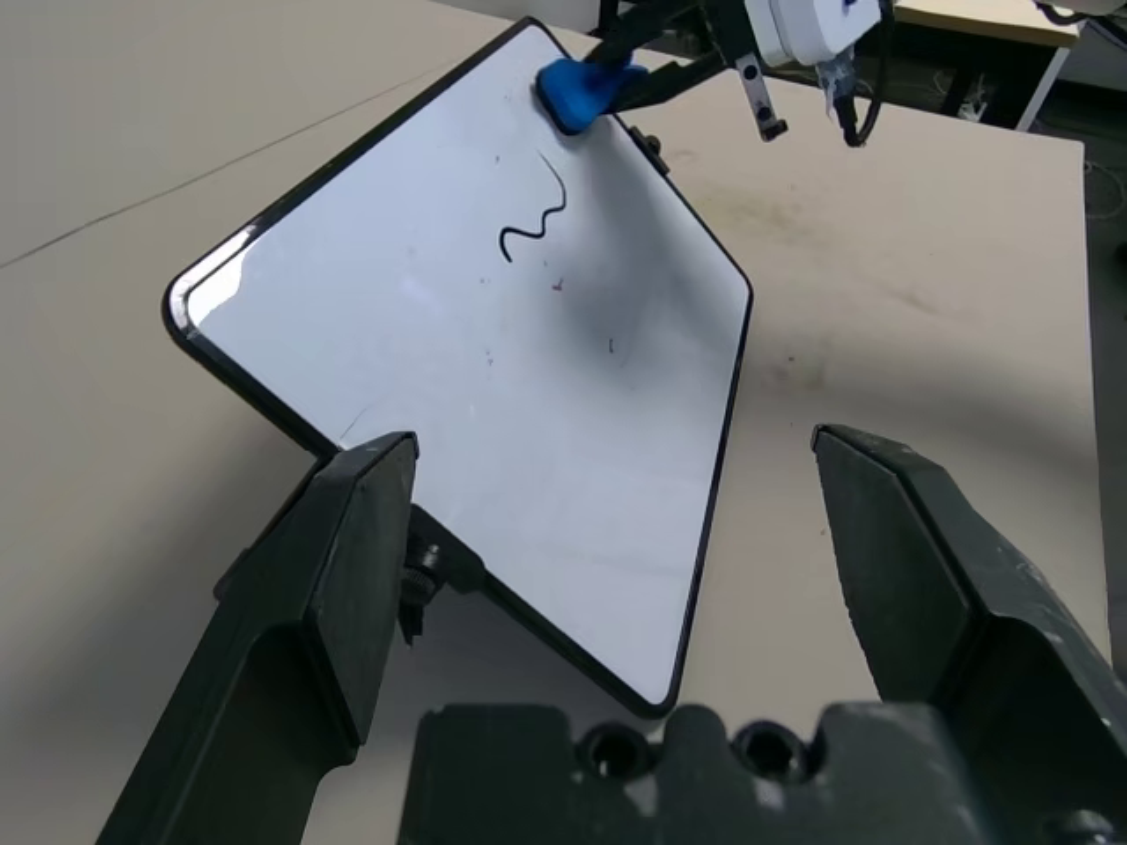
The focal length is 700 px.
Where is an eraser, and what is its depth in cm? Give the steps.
Pixel: (574, 87)
Edge pixels: (568, 58), (610, 109)
Apparent size = sqrt((610 - 568)**2 + (109 - 58)**2) = 66 px
Physical size ~ 1.3 cm
Distance = focal length * physical size / apparent size = 700 * 1.3 / 66 = 13.8 cm
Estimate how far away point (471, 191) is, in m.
0.109
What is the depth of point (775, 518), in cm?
13.2
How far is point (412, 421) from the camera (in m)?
0.085
